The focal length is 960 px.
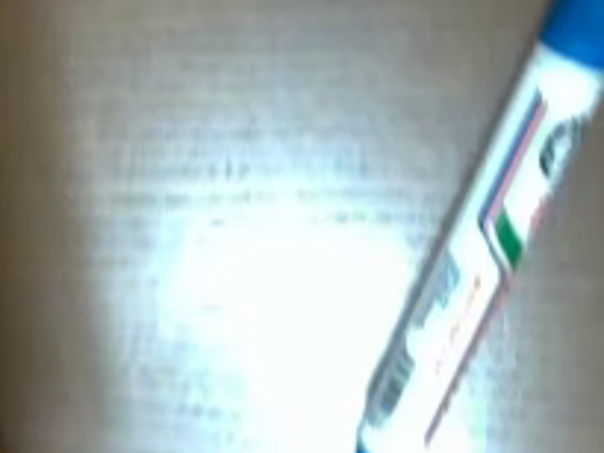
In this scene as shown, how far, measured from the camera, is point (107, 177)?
209mm

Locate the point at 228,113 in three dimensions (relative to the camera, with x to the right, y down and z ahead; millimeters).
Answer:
(-15, -24, 197)

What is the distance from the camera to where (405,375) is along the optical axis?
7.81 inches

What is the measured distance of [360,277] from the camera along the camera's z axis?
0.677 ft

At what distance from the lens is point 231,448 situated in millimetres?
232

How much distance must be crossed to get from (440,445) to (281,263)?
0.185ft

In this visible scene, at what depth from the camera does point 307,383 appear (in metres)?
0.22

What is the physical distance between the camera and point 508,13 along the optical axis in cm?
17.7

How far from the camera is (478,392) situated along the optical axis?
0.21 meters

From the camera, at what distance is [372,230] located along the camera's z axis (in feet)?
0.66

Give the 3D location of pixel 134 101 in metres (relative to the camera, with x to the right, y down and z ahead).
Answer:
(-0.035, -0.026, 0.200)

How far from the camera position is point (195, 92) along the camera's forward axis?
197mm

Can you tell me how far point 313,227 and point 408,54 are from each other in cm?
4.3

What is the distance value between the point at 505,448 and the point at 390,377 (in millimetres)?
36

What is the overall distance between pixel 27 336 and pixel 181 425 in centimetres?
4.2

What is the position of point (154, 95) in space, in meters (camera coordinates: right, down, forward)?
(-0.030, -0.027, 0.199)
